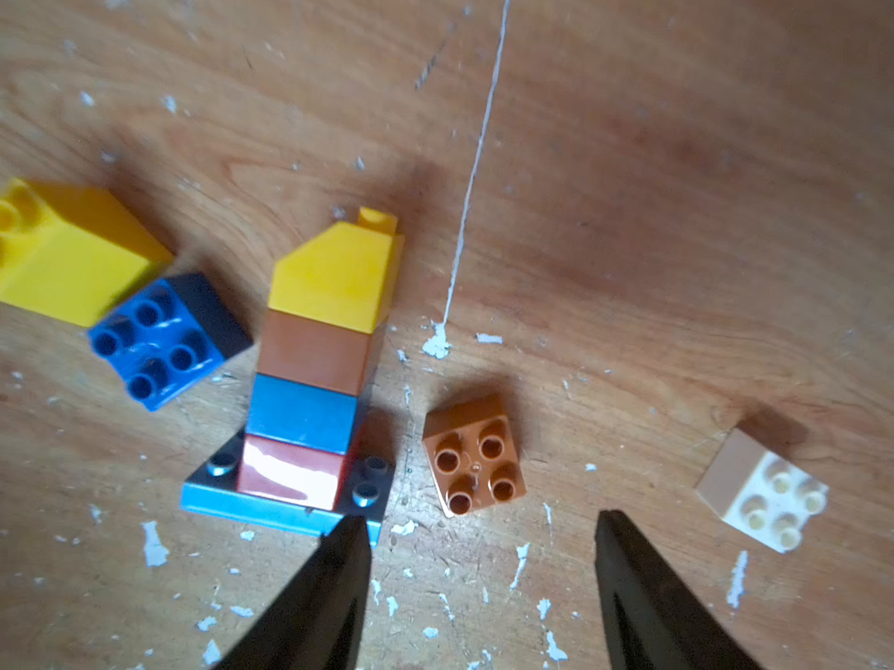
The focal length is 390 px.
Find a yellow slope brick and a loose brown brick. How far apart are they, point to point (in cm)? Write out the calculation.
Yellow slope brick: at (55, 247), depth ≈ 11.8 cm
Loose brown brick: at (474, 455), depth ≈ 14.4 cm
Difference in the image plane ≈ 14.2 cm
Depth difference = 14.4 − 11.8 = 2.6 cm
Distance = √(difference in the image plane² + depth difference²) = √(14.2² + 2.6²) = 14.4 cm
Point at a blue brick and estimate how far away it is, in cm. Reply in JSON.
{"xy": [168, 339], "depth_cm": 13.2}
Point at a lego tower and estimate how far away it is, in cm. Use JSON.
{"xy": [312, 368], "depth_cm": 12.3}
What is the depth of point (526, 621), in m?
0.179
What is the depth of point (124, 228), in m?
0.133
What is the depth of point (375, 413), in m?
0.160
